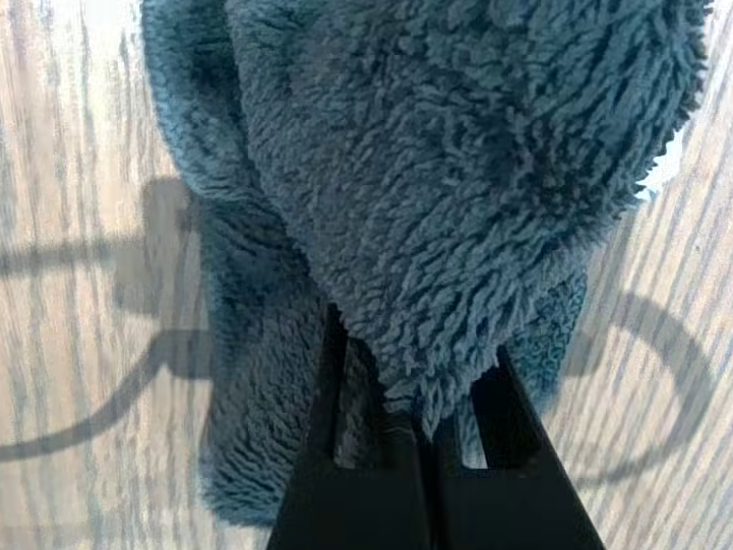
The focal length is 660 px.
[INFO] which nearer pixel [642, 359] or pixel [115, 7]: pixel [115, 7]
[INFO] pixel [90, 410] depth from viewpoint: 16.7 cm
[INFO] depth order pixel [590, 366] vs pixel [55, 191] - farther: pixel [590, 366]
